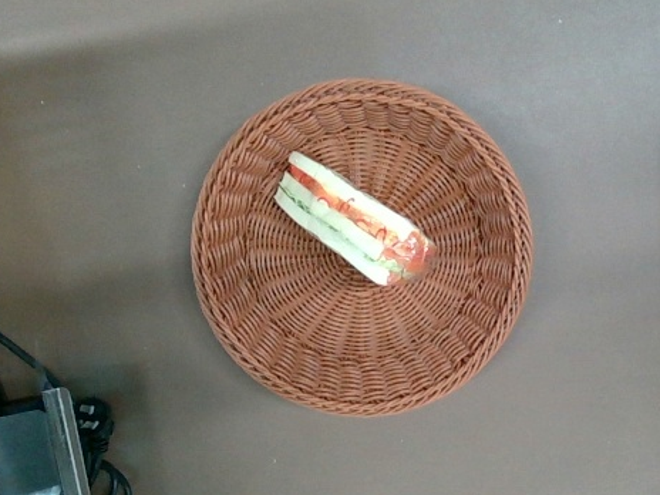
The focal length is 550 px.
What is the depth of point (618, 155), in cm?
52.5
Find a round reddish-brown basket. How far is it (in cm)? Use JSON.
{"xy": [347, 344], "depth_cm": 53.8}
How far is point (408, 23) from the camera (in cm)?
48.4
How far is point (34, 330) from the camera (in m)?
0.526
